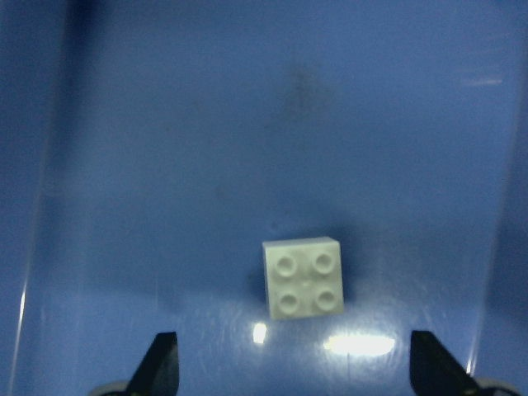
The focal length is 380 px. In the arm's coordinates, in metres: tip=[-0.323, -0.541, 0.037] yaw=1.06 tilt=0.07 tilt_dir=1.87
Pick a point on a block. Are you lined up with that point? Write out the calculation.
Block: at (303, 267)
Where the gripper would land: (289, 315)
Gap right in the image ≈ 0.008 m
Gap up in the image ≈ 0.023 m
Image right, in the arm's axes = (cos(yaw), sin(yaw)) = (cos(1.06), sin(1.06)) = (0.489, 0.872)
Image up, in the arm's axes = (-sin(yaw), cos(yaw)) = (-0.872, 0.489)
Move = gap right * image right + gap up * image up = 0.008 * (0.489, 0.872) + 0.023 * (-0.872, 0.489) = (-0.016, 0.018) m
Target = tip + move = (-0.323, -0.541) + (-0.016, 0.018) = (-0.339, -0.523) m
Length of the move = sqrt((-0.016)^2 + 0.018^2) = 0.024 m
Lined up (within 0.02 m)? 0.024 >= 0.02, so no
